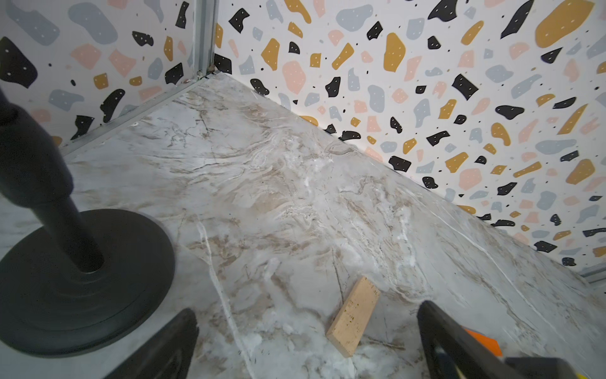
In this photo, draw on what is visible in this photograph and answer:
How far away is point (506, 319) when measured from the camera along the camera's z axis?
0.360 metres

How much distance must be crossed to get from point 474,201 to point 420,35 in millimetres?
418

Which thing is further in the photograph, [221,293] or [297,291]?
[297,291]

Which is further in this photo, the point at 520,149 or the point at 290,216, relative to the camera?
the point at 520,149

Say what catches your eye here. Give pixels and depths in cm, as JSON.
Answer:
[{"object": "black round stand", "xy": [81, 282], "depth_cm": 16.4}, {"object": "beige plank", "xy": [354, 317], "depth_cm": 24.0}]

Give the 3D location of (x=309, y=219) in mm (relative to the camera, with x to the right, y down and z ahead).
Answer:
(15, 33, 319)

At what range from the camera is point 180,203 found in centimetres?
25.4

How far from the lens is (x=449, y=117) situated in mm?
460

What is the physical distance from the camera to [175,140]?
0.307 metres

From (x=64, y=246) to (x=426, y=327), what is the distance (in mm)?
218

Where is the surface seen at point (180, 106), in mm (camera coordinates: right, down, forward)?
(-198, -140, 354)

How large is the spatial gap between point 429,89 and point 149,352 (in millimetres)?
549

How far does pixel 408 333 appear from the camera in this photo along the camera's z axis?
0.271 metres

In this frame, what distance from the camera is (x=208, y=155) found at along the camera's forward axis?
31.5 cm

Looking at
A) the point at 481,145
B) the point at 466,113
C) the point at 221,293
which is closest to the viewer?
the point at 221,293

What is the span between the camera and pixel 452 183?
0.549 m

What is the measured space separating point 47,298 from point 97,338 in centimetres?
4.4

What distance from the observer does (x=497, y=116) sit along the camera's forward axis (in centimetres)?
44.0
